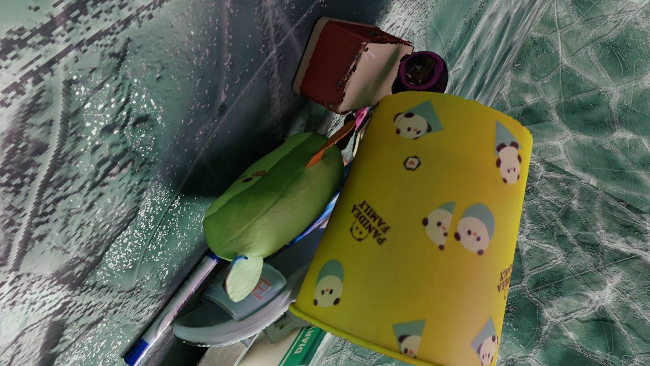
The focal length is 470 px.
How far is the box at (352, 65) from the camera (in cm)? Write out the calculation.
Edge pixels: (306, 46), (391, 86)
Real span ~ 10.8 cm
Span in pixels = sqrt((391 - 306)**2 + (86 - 46)**2) = 94 px
Depth = focal length * real span / span in pixels = 470 * 10.8 / 94 = 54.0 cm
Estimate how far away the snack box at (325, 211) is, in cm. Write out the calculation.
Edge pixels: (352, 161), (290, 245)
Real span ~ 14.9 cm
Span in pixels = sqrt((352 - 290)**2 + (245 - 161)**2) = 104 px
Depth = focal length * real span / span in pixels = 470 * 14.9 / 104 = 67.3 cm
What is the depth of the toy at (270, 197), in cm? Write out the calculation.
Edge pixels: (352, 115), (222, 259)
Real span ~ 20.3 cm
Span in pixels = sqrt((352 - 222)**2 + (259 - 115)**2) = 194 px
Depth = focal length * real span / span in pixels = 470 * 20.3 / 194 = 49.2 cm
